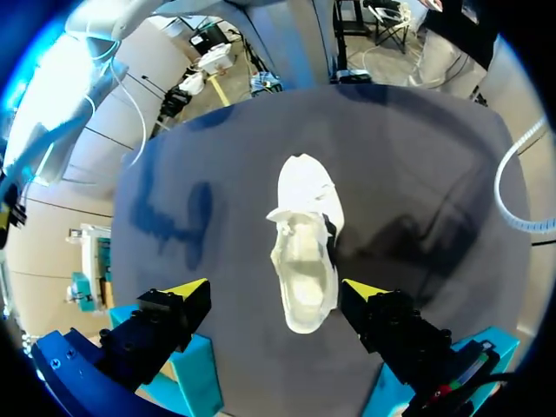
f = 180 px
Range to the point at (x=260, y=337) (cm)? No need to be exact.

33 centimetres

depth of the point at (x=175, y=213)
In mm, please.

456 millimetres

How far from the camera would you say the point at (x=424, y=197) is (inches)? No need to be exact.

11 inches

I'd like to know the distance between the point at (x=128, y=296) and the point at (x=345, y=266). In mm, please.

790 millimetres

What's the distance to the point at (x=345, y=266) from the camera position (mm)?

304 millimetres

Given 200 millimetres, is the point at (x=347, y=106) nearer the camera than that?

no

